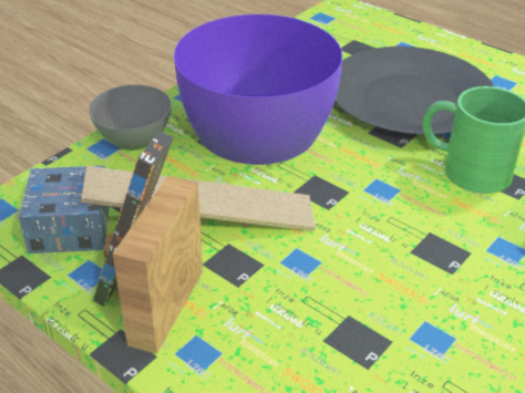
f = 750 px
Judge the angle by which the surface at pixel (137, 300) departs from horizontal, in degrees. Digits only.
90

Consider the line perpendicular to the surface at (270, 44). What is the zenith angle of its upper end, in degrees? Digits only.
82

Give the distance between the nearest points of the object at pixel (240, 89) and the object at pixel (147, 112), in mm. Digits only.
14

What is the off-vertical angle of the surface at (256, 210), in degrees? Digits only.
77

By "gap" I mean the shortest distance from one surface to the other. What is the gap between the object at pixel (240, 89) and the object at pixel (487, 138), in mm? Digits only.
109

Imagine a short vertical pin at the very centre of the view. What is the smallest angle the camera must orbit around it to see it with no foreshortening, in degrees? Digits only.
40

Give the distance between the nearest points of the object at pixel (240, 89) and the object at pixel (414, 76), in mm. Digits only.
17

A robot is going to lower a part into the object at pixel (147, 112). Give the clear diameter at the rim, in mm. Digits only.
101

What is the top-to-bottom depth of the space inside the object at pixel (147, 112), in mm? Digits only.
45

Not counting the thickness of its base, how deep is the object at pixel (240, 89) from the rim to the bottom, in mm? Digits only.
110

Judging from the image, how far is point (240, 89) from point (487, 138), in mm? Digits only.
355

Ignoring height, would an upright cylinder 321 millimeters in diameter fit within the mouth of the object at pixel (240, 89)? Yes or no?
no

